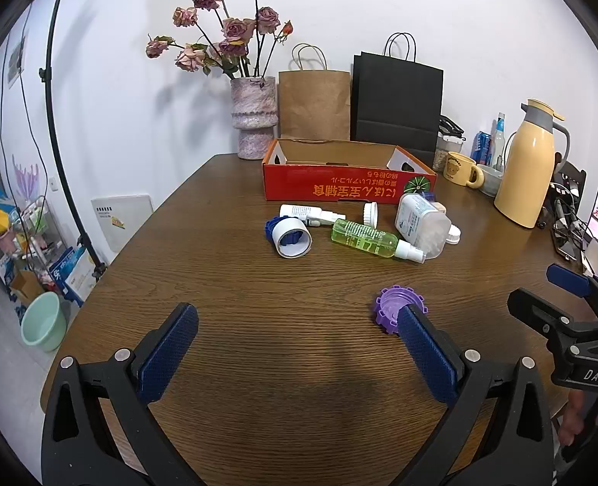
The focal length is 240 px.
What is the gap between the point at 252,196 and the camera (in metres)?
0.44

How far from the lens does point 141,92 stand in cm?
56.8

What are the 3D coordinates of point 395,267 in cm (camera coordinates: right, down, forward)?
(12.3, 3.2, 28.2)

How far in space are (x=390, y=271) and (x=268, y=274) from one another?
14.9cm

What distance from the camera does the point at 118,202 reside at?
0.82 metres

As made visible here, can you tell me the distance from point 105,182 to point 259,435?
1134 mm

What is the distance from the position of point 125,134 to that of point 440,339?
3.391 ft

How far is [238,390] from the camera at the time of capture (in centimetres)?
16.1

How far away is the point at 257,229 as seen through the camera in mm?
347

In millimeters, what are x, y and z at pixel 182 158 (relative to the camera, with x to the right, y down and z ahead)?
(-414, -299, 730)

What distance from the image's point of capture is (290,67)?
556mm

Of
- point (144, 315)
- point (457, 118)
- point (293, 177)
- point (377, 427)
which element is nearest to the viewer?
point (377, 427)

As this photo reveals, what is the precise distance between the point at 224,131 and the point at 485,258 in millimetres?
769

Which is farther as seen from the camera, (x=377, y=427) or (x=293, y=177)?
(x=293, y=177)

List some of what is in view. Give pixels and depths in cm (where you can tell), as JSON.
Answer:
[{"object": "white spray bottle", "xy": [306, 213], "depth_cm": 33.8}, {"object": "brown bag", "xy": [314, 103], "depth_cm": 57.2}, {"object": "blue cap", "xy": [293, 238], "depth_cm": 29.3}, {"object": "light stand", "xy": [55, 145]}, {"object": "green spray bottle", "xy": [366, 238], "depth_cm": 28.9}, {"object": "black bag", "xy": [398, 107], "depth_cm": 52.1}]

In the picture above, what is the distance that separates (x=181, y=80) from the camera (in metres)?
0.56

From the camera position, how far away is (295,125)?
617 millimetres

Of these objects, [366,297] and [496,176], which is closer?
[366,297]
